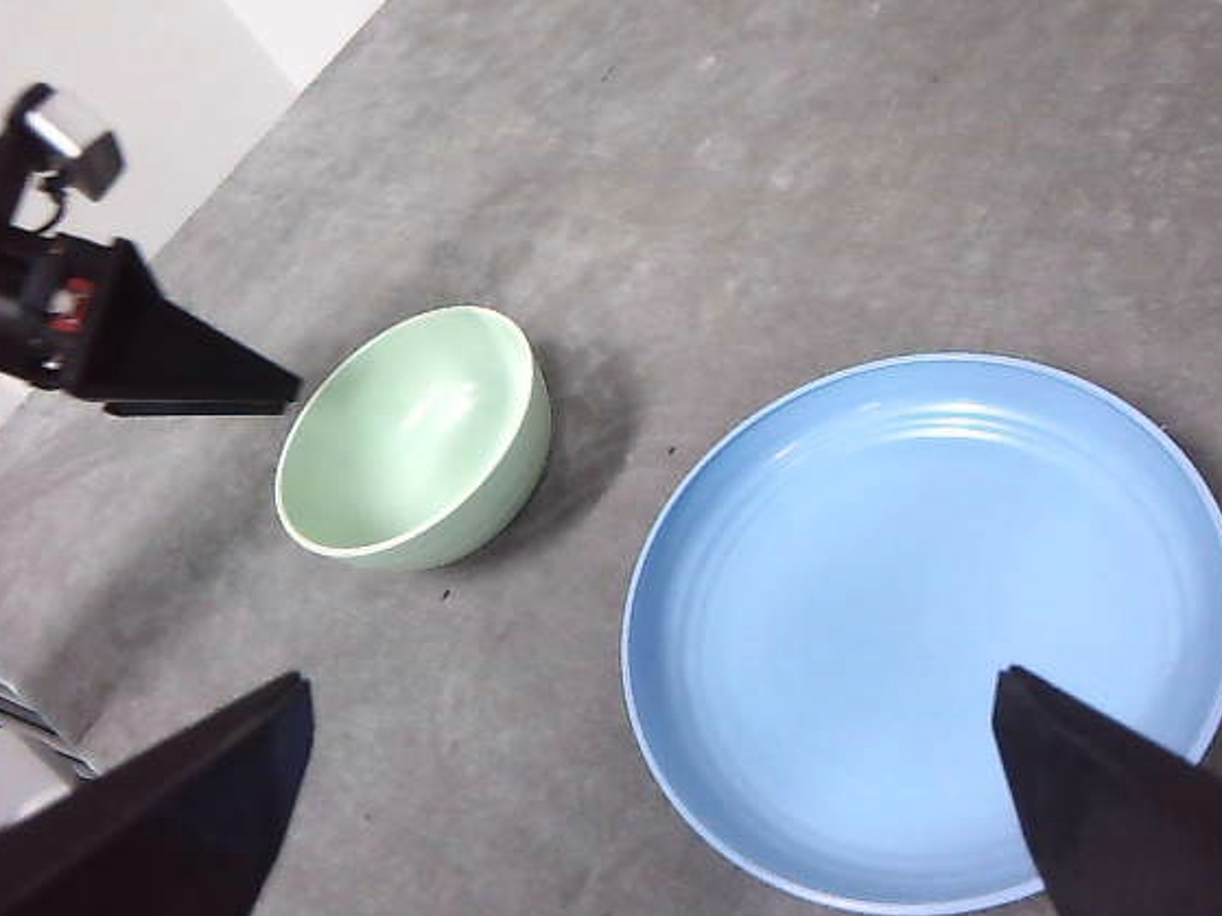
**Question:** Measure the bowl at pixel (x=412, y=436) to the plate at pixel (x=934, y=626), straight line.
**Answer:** 28.8 centimetres.

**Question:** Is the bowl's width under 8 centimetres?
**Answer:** No.

